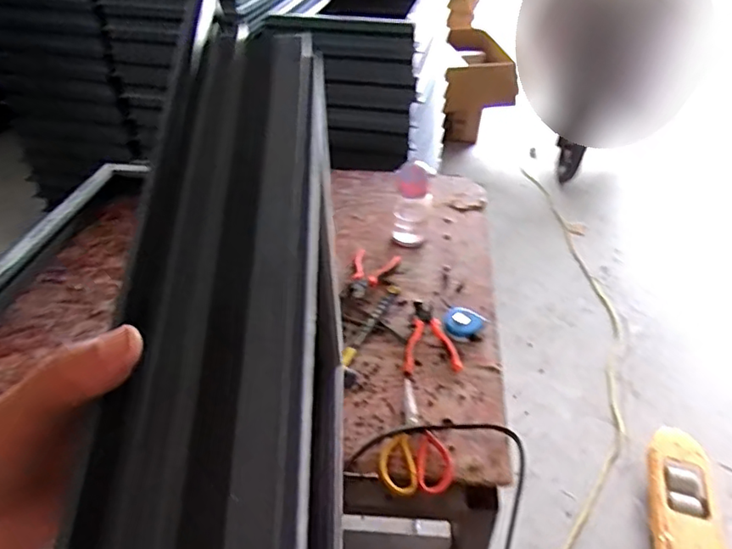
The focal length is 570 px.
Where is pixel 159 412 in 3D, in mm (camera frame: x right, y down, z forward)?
(-88, 59, 240)

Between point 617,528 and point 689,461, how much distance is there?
30.9 cm

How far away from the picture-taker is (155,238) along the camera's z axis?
0.274m

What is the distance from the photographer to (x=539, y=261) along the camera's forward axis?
2353 millimetres

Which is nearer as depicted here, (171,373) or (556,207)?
(171,373)

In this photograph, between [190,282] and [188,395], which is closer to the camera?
[188,395]

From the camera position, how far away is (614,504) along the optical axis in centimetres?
158.9

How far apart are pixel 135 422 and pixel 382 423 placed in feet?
2.333

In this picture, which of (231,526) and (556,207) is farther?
(556,207)

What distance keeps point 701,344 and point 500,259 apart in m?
0.785

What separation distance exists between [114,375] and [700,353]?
2240mm

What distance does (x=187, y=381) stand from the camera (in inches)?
10.01

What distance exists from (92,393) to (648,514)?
167.4 centimetres

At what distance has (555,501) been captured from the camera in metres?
1.679

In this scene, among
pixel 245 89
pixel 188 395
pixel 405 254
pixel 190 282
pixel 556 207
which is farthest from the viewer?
pixel 556 207

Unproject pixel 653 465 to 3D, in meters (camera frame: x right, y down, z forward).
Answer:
(0.816, 0.542, 1.604)

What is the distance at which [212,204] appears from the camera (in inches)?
11.96

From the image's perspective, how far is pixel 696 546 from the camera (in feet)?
4.655

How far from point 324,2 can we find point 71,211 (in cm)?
145.2

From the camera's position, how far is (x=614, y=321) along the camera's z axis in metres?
2.134

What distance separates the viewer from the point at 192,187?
302mm

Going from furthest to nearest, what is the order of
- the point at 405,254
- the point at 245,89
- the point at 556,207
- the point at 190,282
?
the point at 556,207, the point at 405,254, the point at 245,89, the point at 190,282

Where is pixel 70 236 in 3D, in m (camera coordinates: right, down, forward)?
(-0.643, -0.083, 1.234)
